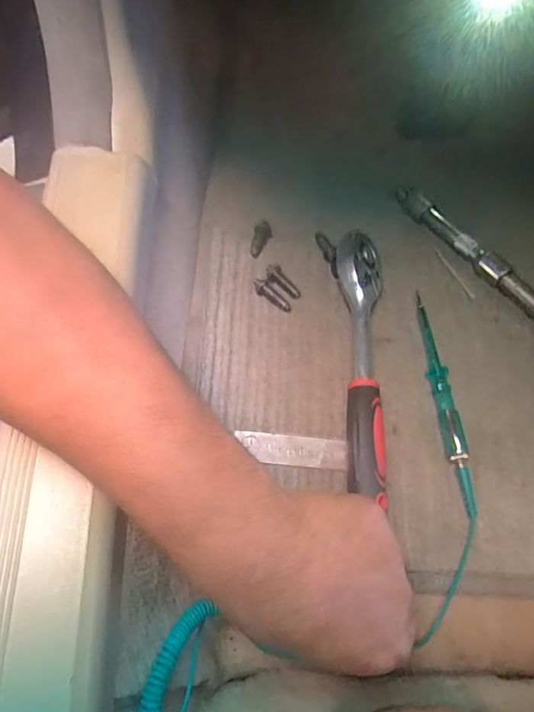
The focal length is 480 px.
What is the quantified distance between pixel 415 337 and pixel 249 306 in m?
0.14

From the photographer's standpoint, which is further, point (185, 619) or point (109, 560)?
point (185, 619)

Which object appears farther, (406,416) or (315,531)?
(406,416)

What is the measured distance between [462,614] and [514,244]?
34.8cm

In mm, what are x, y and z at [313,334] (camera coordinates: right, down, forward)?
(38, -17, 404)

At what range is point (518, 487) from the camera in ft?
1.13

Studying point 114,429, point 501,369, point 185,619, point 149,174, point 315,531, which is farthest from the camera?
point 501,369

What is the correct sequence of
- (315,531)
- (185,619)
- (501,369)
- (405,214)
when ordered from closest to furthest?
1. (315,531)
2. (185,619)
3. (501,369)
4. (405,214)

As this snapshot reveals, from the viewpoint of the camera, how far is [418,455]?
0.36 m

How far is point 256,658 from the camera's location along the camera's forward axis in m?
0.29

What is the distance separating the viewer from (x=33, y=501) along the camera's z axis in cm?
21.5

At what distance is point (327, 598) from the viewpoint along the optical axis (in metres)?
0.21

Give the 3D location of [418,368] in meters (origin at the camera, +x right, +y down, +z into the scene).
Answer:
(0.121, 0.012, 0.391)

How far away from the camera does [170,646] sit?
0.792 feet

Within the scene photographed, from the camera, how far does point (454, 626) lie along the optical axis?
299 millimetres

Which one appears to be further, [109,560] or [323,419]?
[323,419]

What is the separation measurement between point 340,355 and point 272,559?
0.22 meters

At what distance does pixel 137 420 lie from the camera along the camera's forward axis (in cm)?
19.6

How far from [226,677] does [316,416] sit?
19.0 cm

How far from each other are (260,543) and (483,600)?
19.5 cm

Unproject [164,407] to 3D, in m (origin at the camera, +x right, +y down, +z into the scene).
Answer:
(-0.045, 0.023, 0.204)

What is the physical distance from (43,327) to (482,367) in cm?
33.5

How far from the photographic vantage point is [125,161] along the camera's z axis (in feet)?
1.11
